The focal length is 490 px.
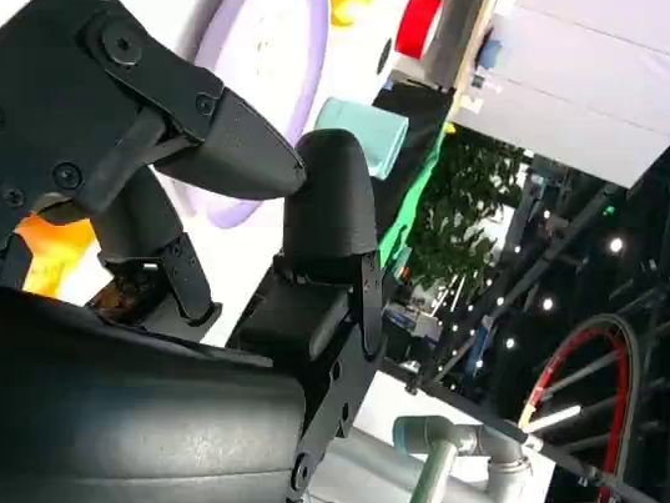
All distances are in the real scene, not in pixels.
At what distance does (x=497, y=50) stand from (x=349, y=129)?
1676 mm

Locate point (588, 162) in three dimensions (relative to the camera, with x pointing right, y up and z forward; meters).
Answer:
(1.254, 0.438, 2.482)

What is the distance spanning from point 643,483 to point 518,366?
6.111ft

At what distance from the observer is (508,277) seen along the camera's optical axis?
4.71 meters

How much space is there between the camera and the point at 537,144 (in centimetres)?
248.0

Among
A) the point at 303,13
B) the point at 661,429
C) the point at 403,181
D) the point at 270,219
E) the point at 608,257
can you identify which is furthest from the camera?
the point at 608,257

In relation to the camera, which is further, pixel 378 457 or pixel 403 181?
pixel 378 457

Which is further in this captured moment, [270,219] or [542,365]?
[542,365]

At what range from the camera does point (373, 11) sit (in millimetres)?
605

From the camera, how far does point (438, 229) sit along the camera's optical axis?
13.245ft

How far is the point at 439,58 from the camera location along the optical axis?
207.7 centimetres

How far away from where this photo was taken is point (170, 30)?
25.0cm

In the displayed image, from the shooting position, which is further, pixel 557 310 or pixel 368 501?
pixel 557 310

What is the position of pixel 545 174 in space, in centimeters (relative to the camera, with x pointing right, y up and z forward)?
(185.3, 68.0, 440.0)

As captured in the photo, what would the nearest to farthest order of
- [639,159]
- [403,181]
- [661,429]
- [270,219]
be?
[270,219], [403,181], [639,159], [661,429]

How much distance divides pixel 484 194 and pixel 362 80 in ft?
10.70

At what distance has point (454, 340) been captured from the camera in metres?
4.81

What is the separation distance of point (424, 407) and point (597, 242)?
3211mm

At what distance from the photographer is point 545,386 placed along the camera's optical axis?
4.73 meters

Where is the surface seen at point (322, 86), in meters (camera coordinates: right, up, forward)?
(-0.014, 0.180, 0.542)

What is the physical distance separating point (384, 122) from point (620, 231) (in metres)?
4.44

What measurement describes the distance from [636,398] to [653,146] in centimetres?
178.5

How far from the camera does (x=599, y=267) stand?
440.1cm
